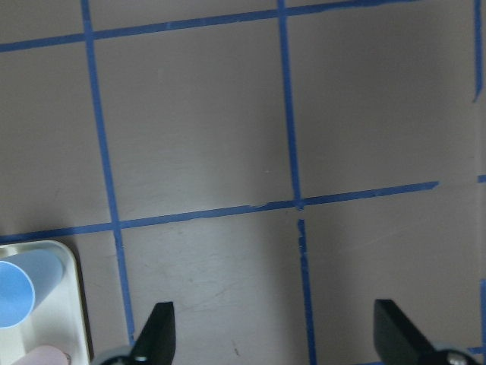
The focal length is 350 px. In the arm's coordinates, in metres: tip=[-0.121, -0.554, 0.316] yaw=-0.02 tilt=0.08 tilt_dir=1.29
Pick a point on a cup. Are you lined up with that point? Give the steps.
Cup: pixel (31, 274)
Where the gripper would land: (252, 218)
Error right in the image ≈ -0.246 m
Error up in the image ≈ -0.047 m
Image right, in the arm's axes = (cos(yaw), sin(yaw)) = (cos(-0.02), sin(-0.02)) = (1.000, -0.020)
Image up, in the arm's axes = (-sin(yaw), cos(yaw)) = (0.020, 1.000)
Move = error right * image right + error up * image up = -0.246 * (1.000, -0.020) + (-0.047) * (0.020, 1.000) = (-0.247, -0.042) m
New position = tip + move = (-0.121, -0.554) + (-0.247, -0.042) = (-0.368, -0.596) m
Length of the move = sqrt((-0.247)^2 + (-0.042)^2) = 0.251 m
Lined up (within 0.02 m)? 0.251 >= 0.02, so no
